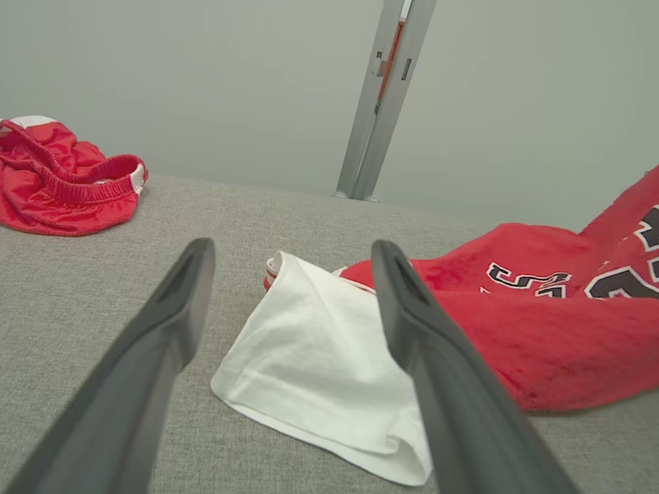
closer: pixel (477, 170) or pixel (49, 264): pixel (49, 264)
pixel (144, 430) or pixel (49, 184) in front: pixel (144, 430)
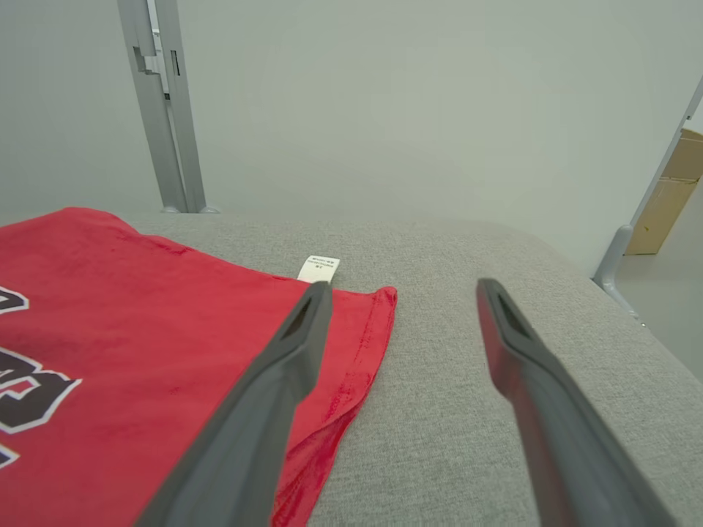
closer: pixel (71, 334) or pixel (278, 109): pixel (71, 334)
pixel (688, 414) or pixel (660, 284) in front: pixel (688, 414)
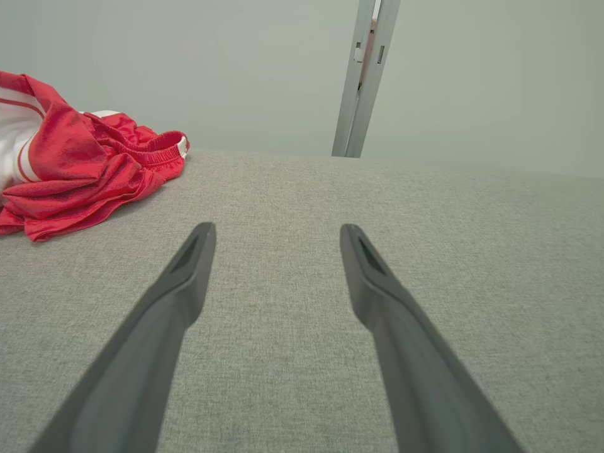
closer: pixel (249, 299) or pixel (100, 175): pixel (249, 299)
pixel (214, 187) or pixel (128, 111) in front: pixel (214, 187)
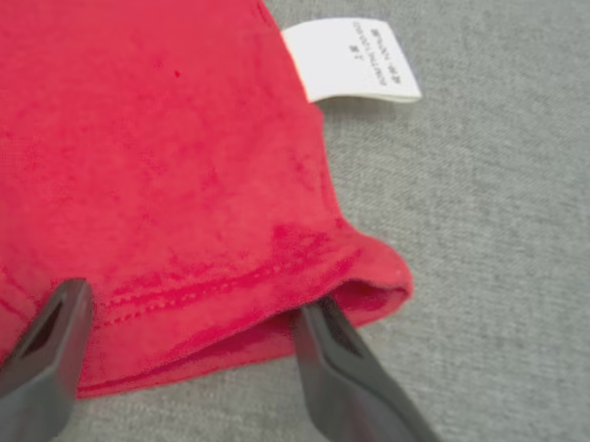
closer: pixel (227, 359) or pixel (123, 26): pixel (227, 359)
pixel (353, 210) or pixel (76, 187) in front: pixel (76, 187)
